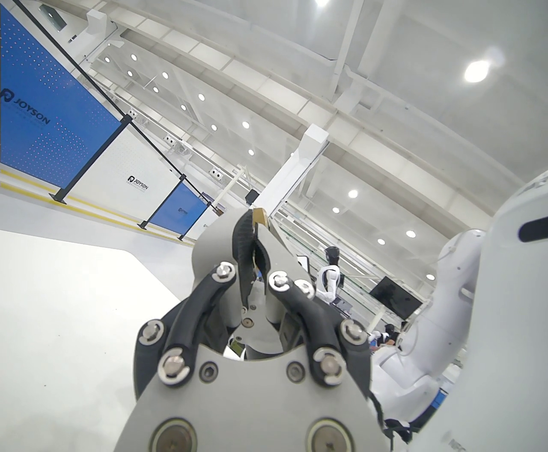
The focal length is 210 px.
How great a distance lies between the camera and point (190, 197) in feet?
13.286

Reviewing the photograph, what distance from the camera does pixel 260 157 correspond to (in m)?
8.241

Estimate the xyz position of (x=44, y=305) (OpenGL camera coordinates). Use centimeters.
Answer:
(-34.1, -12.2, -29.8)

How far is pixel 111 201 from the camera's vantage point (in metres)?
2.659

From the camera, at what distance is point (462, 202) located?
5.766m

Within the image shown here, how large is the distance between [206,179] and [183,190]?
13.397 ft

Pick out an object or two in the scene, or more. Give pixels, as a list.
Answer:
- ceiling (385,107)

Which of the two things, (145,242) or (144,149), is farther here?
(145,242)

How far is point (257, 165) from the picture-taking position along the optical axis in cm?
827.1

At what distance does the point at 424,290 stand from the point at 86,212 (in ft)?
33.480

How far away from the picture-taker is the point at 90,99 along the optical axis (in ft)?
5.665

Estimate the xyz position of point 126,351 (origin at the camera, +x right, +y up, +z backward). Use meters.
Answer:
(-0.232, -0.216, -0.344)

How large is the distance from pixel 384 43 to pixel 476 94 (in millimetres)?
2371

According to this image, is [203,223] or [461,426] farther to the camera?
[203,223]

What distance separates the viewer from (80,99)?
1.660 m

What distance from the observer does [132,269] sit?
0.615m

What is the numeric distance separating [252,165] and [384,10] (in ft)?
18.625

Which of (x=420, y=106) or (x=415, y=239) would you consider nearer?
(x=420, y=106)
